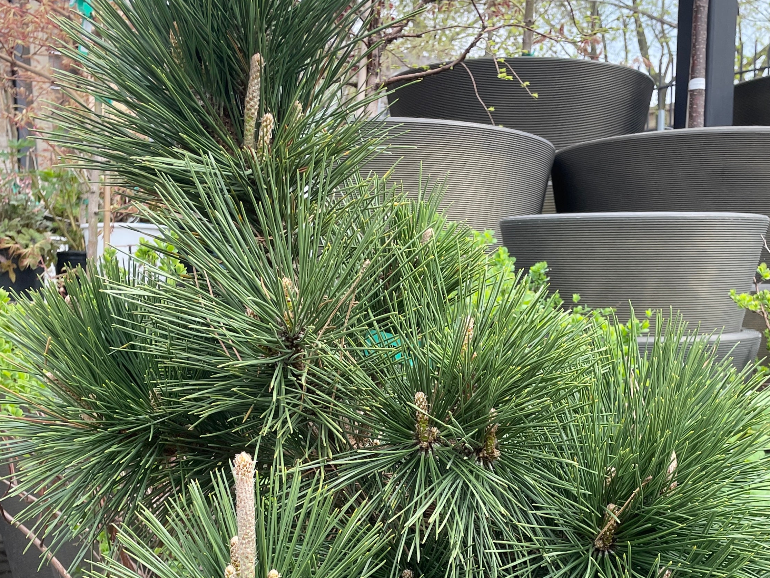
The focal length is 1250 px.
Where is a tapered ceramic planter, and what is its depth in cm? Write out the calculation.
Position in the image: (531, 97)
Opposite edges: (388, 92), (649, 102)
Size in pixels = √((649 - 388)² + (102 - 92)²) = 261 px
True size ≈ 55.5 cm
Distance from the camera = focal length · true size / size in pixels = 1250 · 55.5 / 261 = 265.8 cm
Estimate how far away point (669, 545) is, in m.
1.152
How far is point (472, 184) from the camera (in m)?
2.239
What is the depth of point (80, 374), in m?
1.255
